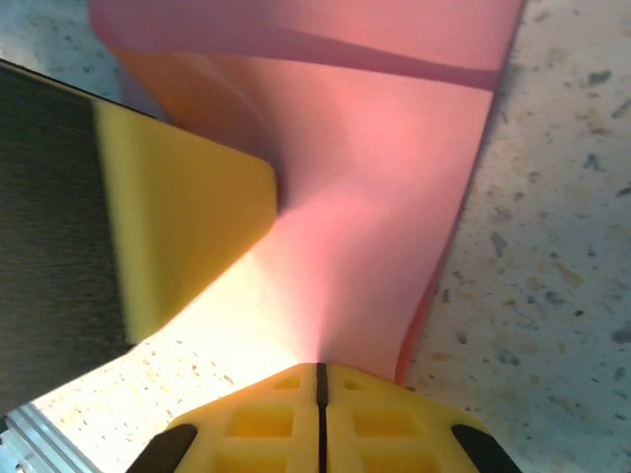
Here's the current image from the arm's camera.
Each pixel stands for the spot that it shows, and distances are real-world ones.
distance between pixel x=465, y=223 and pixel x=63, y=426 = 26.1 cm
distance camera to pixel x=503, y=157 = 6.2 cm
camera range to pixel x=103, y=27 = 10.3 cm
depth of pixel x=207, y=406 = 6.9 cm
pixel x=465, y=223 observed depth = 6.9 cm
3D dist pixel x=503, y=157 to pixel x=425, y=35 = 2.4 cm
